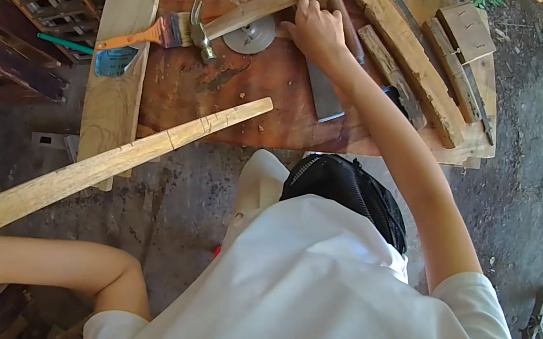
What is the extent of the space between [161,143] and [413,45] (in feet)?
1.401

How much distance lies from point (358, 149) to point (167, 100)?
0.350m

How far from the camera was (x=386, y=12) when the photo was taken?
431mm

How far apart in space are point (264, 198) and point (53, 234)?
71.37 inches

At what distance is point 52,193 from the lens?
0.166 meters

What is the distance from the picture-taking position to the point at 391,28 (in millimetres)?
433

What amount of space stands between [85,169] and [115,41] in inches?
14.33

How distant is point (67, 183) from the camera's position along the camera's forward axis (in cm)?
17.8

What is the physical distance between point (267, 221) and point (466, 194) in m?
1.406

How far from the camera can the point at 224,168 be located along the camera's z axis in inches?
56.29

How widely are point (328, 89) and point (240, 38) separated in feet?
0.584

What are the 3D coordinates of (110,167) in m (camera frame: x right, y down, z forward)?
(-0.128, 0.000, 0.212)

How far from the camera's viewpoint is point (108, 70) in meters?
0.476

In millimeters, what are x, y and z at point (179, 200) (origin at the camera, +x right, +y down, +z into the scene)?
(-461, 162, 1449)

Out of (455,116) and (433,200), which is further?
(455,116)

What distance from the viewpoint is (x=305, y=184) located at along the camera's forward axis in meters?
0.454

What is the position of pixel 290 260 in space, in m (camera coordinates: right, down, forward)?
(0.021, 0.097, 0.303)

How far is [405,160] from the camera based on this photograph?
0.351 m

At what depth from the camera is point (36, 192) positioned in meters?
0.155
